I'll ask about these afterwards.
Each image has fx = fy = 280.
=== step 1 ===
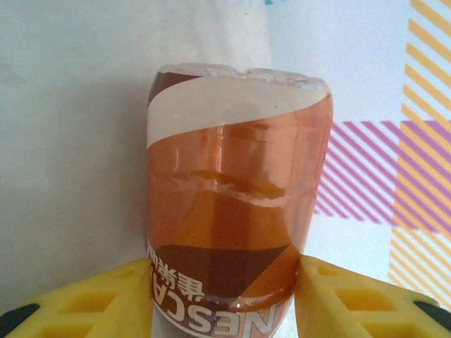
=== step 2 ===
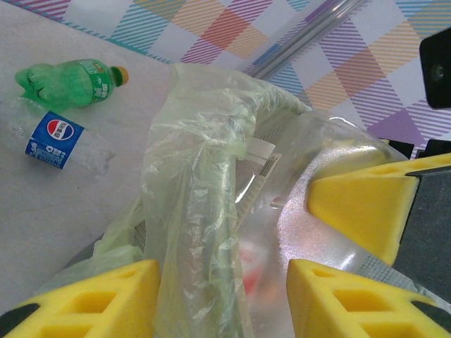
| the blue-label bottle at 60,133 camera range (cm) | 30.8 |
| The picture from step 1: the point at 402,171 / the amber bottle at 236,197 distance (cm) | 17.9 |
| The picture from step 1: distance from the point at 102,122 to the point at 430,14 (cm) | 18.3 |
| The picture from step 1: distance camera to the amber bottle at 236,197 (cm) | 7.1 |
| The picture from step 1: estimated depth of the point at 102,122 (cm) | 9.0 |
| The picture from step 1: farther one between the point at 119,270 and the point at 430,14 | point at 430,14 |
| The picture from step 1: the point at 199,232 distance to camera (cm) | 7.3 |
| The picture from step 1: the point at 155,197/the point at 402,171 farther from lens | point at 402,171 |
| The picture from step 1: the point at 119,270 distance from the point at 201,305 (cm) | 2.6 |
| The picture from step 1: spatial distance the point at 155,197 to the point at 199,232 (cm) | 1.7 |
